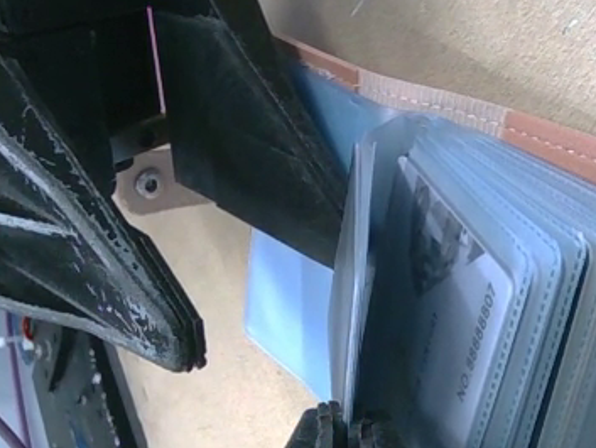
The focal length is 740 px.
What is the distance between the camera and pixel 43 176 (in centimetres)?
14.8

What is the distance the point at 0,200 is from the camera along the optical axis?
0.553 feet

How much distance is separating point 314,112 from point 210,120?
0.093 feet

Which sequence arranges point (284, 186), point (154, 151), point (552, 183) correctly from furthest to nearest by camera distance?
point (154, 151) → point (284, 186) → point (552, 183)

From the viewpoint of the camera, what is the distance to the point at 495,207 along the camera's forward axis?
0.126 metres

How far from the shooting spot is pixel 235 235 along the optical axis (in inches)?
11.03

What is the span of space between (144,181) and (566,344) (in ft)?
0.494

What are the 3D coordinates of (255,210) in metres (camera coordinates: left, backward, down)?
(0.011, -0.194, -0.003)

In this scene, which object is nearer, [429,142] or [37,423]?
[429,142]

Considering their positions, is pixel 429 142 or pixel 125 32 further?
pixel 125 32

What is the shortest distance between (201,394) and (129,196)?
11.4 centimetres

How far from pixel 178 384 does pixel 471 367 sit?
235 mm

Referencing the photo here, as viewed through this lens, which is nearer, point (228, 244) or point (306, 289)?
point (306, 289)

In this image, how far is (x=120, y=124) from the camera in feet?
0.698

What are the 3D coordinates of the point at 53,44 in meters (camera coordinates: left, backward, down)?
(0.058, -0.184, -0.043)

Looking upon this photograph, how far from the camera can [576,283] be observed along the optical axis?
0.114m

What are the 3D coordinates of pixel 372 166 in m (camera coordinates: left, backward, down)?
(-0.015, -0.147, -0.011)

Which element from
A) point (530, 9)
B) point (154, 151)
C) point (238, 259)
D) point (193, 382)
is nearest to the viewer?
point (530, 9)

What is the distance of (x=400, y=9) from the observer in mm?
192

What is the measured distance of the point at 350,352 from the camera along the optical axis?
0.138m

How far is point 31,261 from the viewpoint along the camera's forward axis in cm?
17.5

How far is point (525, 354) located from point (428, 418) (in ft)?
0.081
